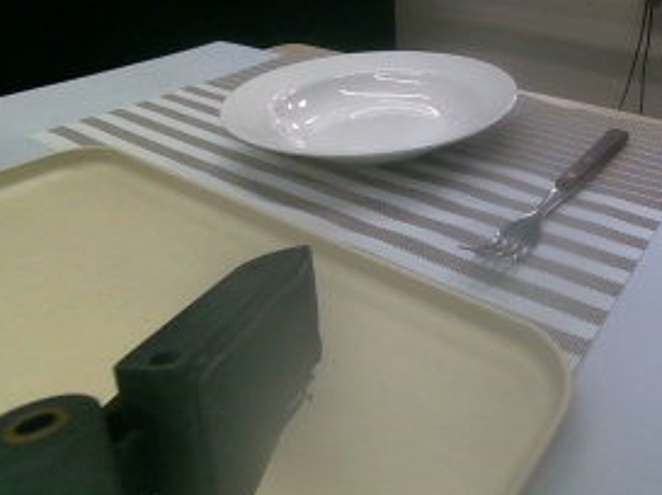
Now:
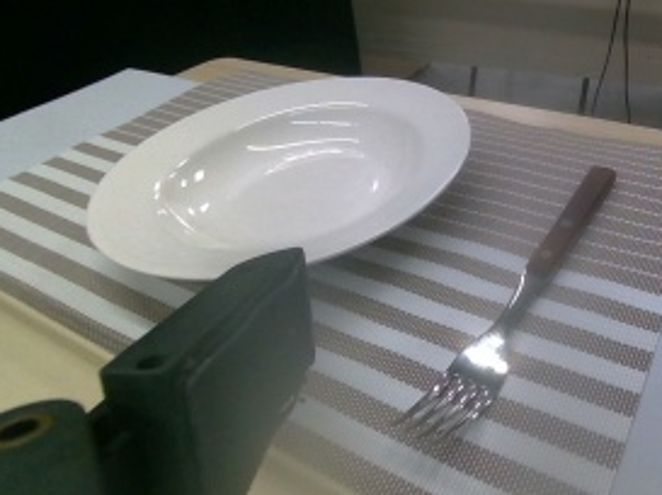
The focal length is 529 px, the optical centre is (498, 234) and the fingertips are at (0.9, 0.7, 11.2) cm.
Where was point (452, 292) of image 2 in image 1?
[496, 196]
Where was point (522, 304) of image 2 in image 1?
[551, 204]
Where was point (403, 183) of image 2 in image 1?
[461, 122]
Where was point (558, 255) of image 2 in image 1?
[580, 179]
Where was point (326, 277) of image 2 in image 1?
[396, 181]
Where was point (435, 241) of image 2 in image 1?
[481, 166]
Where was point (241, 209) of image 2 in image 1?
[331, 130]
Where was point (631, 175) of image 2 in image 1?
[640, 140]
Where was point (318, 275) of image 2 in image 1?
[390, 179]
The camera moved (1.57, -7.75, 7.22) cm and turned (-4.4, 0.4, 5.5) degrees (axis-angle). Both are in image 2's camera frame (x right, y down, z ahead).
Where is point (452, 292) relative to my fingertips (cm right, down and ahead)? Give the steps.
In image 1: (496, 196)
Lens distortion: small
Corrected for the turn = (496, 196) rotated by (4.4, -0.4, -5.5) degrees = (487, 155)
Disparity in y = 155 - 292 = -137 px
Pixels from centre = 155 - 234 = -79 px
Depth = (focal length * move down - pixels from centre * move ahead) / disparity = (529 * (-7.75) - (-79) * 7.22) / (-137) = (-4099.75 - (-570.38)) / (-137) = -3529.37 / (-137) = 25.8 cm
Right of the camera = (x - centre x) * depth / focal length = (452 - 498) * 25.8 / 529 = -2.2 cm
Down from the camera = (y - centre y) * depth / focal length = (292 - 234) * 25.8 / 529 = 2.8 cm
From the fingertips = (right, down, depth) - fingertips = (-2.2, 2.8, 25.8) - (0.9, 0.7, 11.2) = (-3.1, 2.1, 14.6) cm
Between the fingers? no
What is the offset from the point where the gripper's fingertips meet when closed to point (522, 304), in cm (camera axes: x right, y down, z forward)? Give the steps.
In image 1: (551, 204)
Lens distortion: small
Corrected for the turn = (551, 204) rotated by (4.4, -0.4, -5.5) degrees = (543, 158)
Disparity in y = 158 - 304 = -146 px
Pixels from centre = 158 - 234 = -76 px
Depth = (focal length * move down - pixels from centre * move ahead) / disparity = (529 * (-7.75) - (-76) * 7.22) / (-146) = (-4099.75 - (-548.72)) / (-146) = -3551.03 / (-146) = 24.3 cm
Right of the camera = (x - centre x) * depth / focal length = (522 - 498) * 24.3 / 529 = 1.1 cm
Down from the camera = (y - centre y) * depth / focal length = (304 - 234) * 24.3 / 529 = 3.2 cm
From the fingertips = (right, down, depth) - fingertips = (1.1, 3.2, 24.3) - (0.9, 0.7, 11.2) = (0.2, 2.5, 13.1) cm
Between the fingers? no
